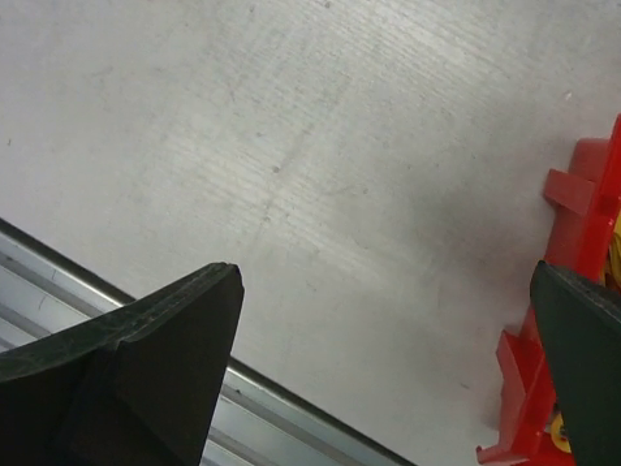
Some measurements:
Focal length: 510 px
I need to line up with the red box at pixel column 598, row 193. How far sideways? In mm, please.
Right: 80 millimeters.
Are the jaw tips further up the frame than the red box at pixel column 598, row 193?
No.
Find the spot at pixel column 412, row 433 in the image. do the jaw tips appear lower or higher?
Higher.
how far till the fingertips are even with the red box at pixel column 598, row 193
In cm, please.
4.2 centimeters.
